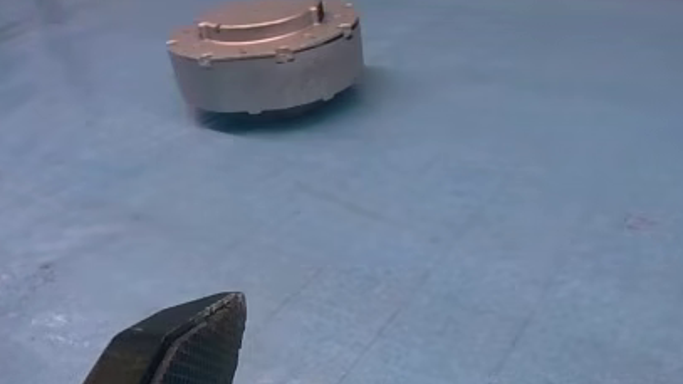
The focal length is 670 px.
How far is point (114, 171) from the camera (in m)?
0.288
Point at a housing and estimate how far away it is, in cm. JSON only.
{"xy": [267, 54], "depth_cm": 29.8}
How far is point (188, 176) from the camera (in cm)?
27.9
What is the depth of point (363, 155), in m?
0.284
